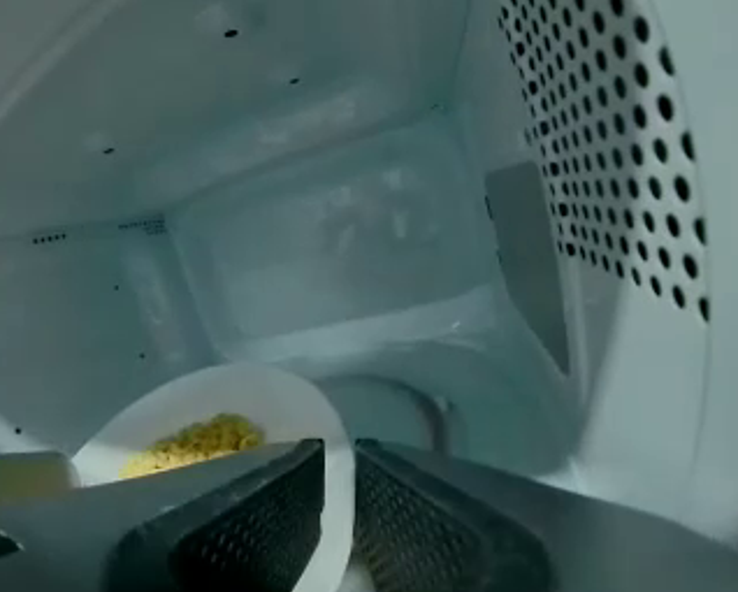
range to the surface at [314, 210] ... 0.290 metres
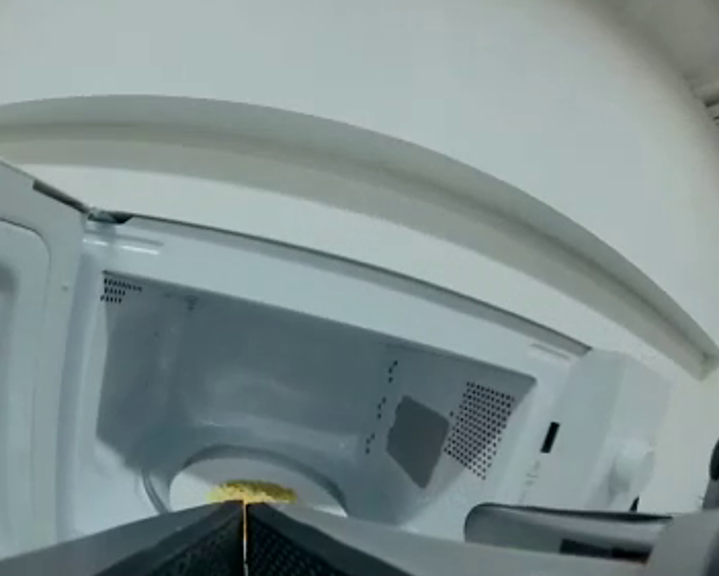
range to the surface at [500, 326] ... 0.196 metres
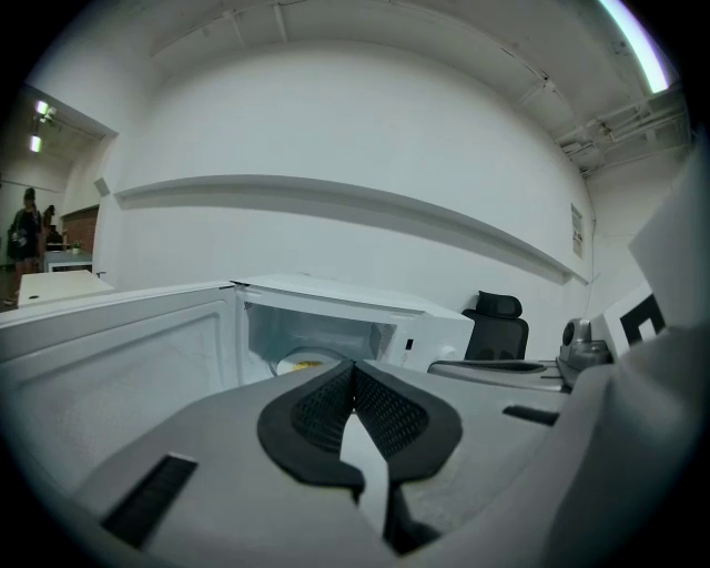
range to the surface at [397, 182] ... 0.801 metres
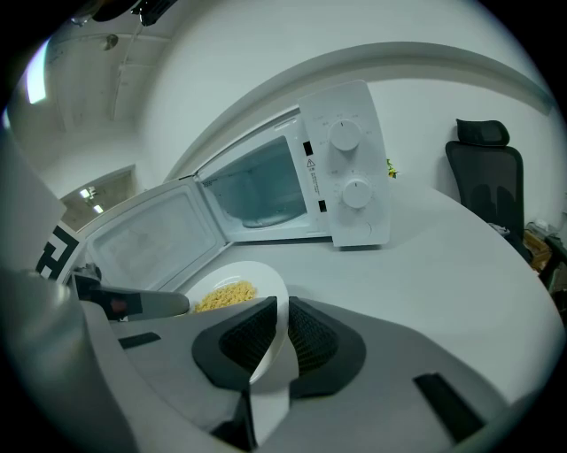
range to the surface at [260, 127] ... 0.208 metres
